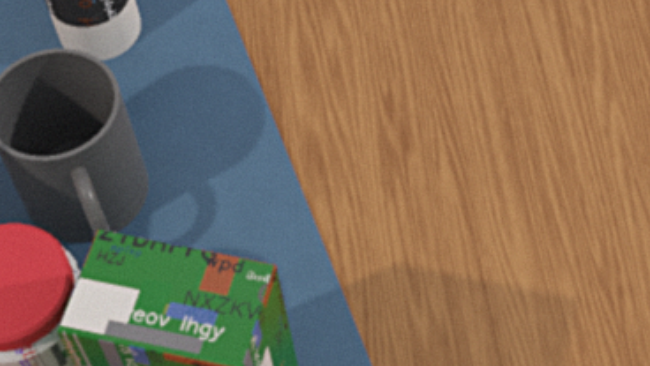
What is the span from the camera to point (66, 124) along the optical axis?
103.9 cm

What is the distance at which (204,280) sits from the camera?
790 mm

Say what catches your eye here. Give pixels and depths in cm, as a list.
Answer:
- jar (16, 327): 83.1 cm
- box (188, 358): 76.7 cm
- mug (60, 121): 103.4 cm

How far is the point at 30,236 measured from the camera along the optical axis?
2.824 ft

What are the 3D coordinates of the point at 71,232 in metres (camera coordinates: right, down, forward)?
(-0.167, 0.033, 1.006)

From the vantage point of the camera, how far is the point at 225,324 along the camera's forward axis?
77.5 cm

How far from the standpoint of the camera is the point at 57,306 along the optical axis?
837 millimetres

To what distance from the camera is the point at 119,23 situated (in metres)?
1.074

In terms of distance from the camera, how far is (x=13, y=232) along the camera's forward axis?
0.863 meters

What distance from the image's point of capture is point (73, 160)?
934 mm
